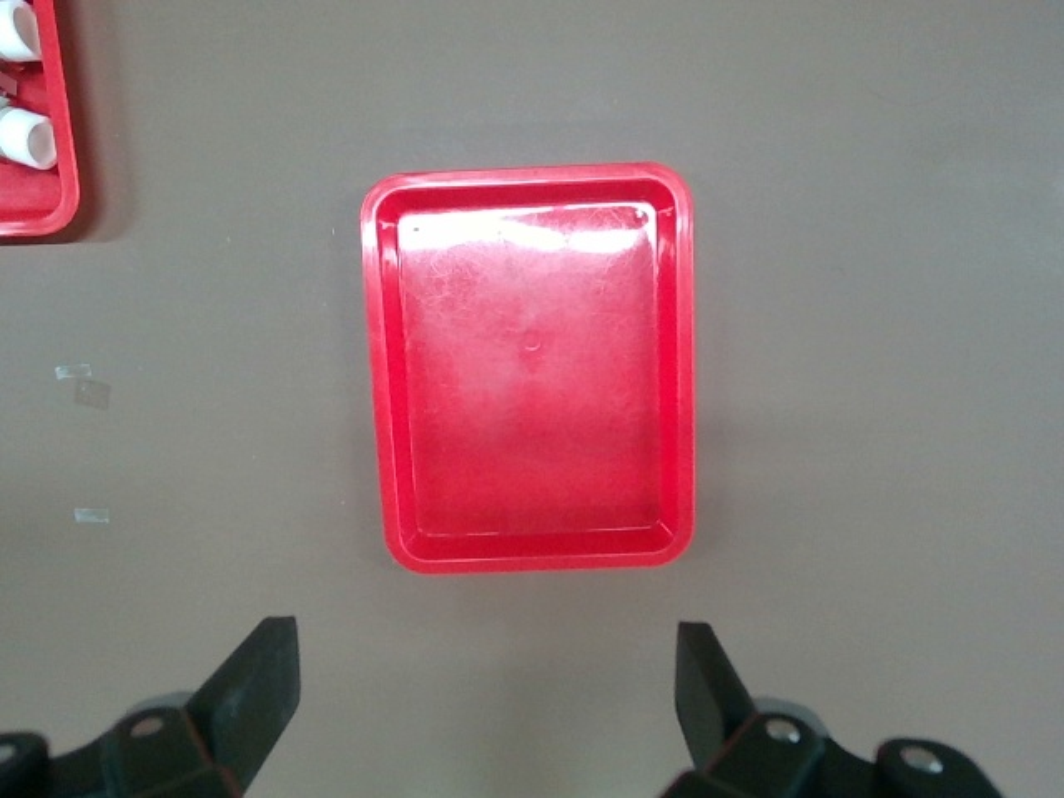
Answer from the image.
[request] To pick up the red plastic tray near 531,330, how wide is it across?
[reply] 263 mm
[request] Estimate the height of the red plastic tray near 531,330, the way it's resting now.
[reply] 29 mm
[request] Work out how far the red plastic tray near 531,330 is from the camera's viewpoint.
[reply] 552 mm
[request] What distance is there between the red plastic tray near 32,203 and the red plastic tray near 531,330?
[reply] 431 mm
